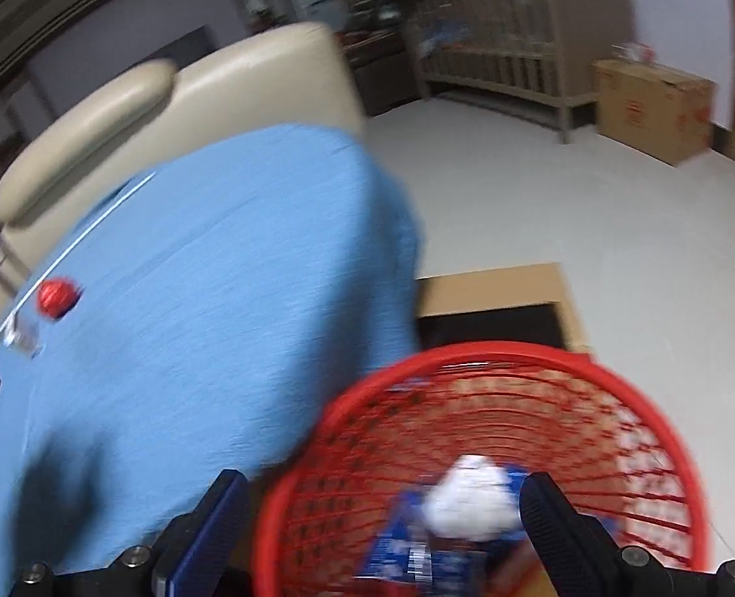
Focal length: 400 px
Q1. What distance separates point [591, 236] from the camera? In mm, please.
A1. About 1112 millimeters.

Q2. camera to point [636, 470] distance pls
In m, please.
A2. Looks like 0.173 meters.

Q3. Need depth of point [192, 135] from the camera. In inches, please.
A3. Point [192, 135] sits about 30.5 inches away.

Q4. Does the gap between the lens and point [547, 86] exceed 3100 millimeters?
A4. no

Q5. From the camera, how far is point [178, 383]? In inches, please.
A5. Roughly 9.2 inches from the viewpoint.

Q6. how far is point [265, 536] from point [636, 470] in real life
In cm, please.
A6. About 21.8 centimeters.

